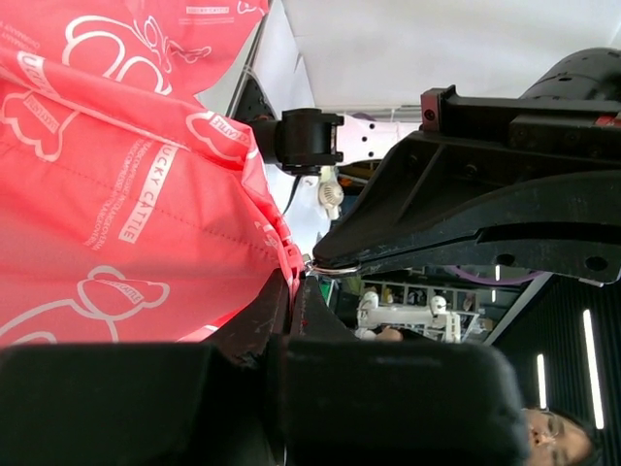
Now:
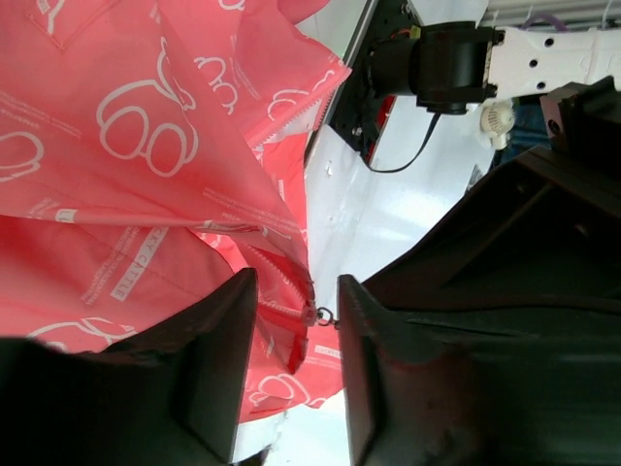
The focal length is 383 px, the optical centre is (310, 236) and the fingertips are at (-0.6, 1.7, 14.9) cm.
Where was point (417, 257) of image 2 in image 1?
[354, 218]
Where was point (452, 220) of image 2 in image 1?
[373, 187]
